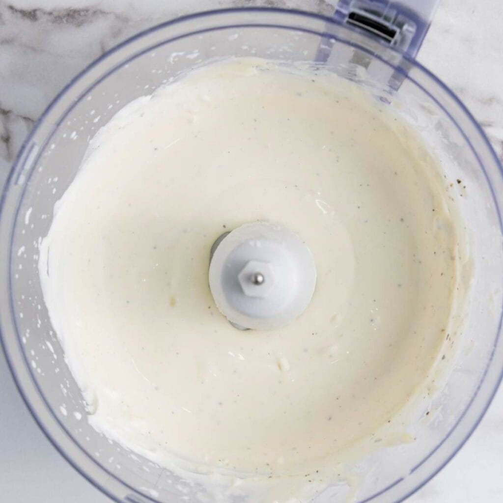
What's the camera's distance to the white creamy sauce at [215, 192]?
37.1 centimeters
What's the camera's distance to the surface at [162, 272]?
37.6 centimeters
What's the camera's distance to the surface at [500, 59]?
38.4 centimeters
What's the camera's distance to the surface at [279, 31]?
35.0 centimeters
